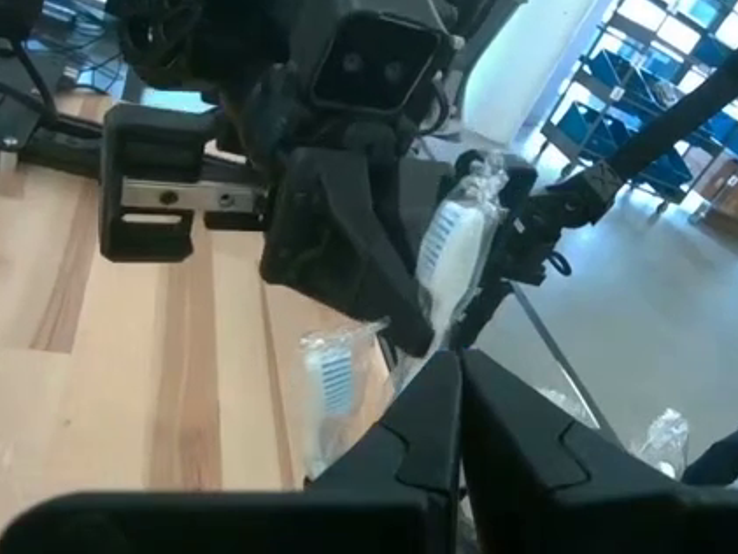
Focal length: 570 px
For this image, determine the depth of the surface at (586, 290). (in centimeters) Approx. 308.7 centimeters.
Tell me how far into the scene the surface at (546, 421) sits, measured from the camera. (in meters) Approx. 0.073 meters.
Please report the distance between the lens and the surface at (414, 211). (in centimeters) Approx. 21.4 centimeters.
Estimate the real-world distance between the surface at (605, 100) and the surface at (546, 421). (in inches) Approx. 197.9 inches.
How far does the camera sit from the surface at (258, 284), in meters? Approx. 0.498 meters.
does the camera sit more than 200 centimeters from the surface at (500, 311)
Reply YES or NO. YES.
